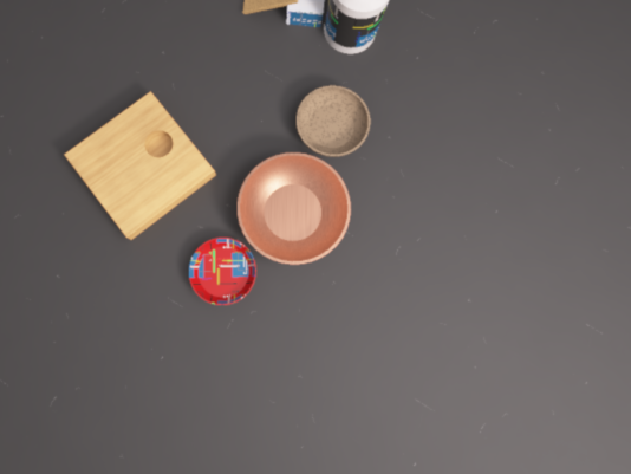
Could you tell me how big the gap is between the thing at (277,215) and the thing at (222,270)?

1.3 cm

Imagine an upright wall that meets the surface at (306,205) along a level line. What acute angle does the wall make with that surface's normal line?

0 deg

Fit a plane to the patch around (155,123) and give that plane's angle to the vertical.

90 deg

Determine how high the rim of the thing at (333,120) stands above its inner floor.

2.0 cm

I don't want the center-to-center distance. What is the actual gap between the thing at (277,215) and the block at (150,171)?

4.2 cm

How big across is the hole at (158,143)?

3.4 cm

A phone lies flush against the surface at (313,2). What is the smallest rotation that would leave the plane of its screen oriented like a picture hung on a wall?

90 deg

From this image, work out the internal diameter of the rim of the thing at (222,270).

7.5 cm

